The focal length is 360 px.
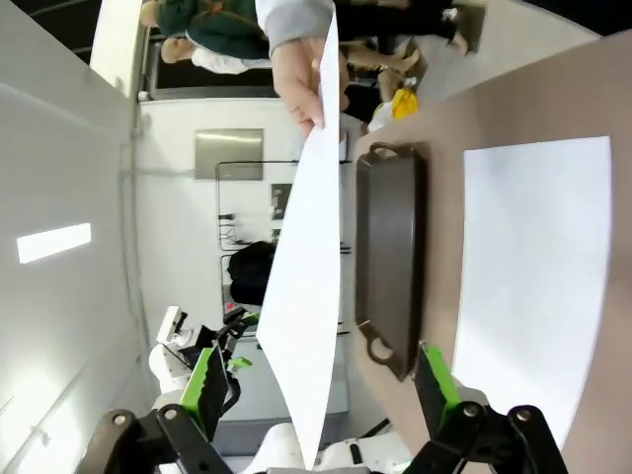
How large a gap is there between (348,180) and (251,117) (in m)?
1.377

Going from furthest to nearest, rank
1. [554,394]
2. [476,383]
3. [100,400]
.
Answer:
[100,400] > [476,383] > [554,394]

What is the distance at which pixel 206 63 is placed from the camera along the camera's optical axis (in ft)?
5.884

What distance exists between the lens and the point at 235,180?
13.340 feet

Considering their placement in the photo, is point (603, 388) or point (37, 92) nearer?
point (603, 388)

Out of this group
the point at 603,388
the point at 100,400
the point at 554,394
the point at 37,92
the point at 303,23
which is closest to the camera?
the point at 603,388

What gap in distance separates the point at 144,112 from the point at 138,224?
140.0cm

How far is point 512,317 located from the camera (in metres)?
0.326

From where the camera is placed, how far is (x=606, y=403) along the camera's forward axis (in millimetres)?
193

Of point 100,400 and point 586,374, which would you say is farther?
point 100,400

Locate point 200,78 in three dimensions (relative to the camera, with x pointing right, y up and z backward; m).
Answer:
(-1.416, 2.040, -3.798)

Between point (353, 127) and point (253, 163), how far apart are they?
1.234 metres

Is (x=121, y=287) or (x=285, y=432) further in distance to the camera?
(x=121, y=287)

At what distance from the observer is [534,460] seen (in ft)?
0.217

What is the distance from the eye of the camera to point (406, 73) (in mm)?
2220

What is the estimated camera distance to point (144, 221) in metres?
4.019

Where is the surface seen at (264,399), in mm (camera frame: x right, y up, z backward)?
(-750, -2095, -4582)

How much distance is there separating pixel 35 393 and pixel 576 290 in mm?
2778

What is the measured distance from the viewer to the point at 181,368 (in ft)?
2.080

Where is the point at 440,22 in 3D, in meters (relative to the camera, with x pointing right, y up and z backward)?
(0.622, 1.147, -1.479)

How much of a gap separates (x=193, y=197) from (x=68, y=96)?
2026mm

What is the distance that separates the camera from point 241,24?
137.9cm

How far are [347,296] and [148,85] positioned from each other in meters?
3.553
